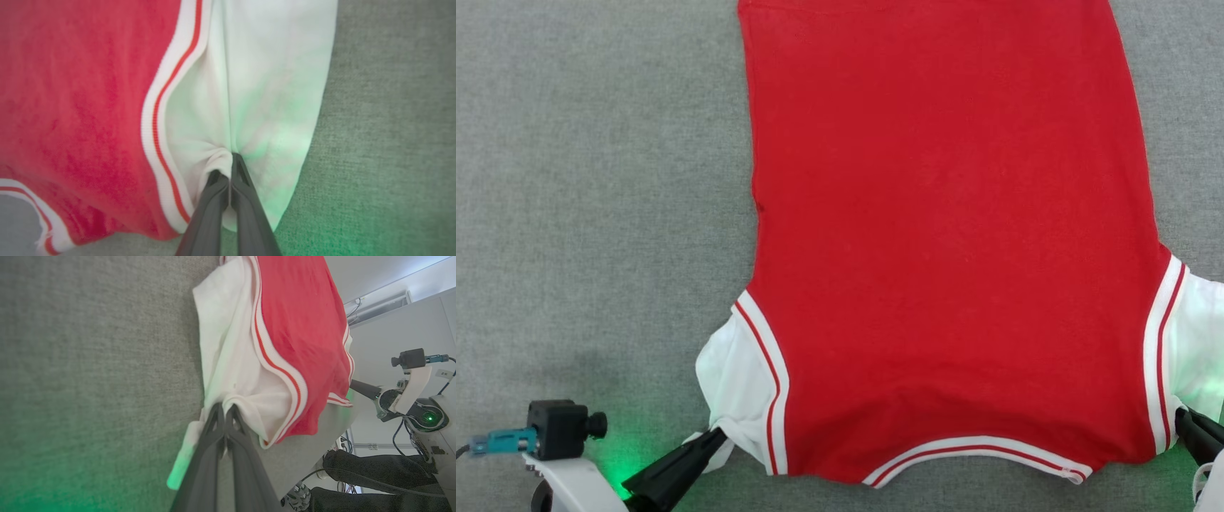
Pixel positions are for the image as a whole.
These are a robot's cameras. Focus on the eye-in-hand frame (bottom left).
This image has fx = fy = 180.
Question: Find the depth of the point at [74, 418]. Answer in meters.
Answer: Approximately 0.069 meters.

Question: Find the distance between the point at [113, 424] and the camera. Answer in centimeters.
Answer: Approximately 7.8 centimeters.

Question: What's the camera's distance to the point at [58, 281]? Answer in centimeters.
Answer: Approximately 6.7 centimeters.

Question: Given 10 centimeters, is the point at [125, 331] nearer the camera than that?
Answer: Yep.

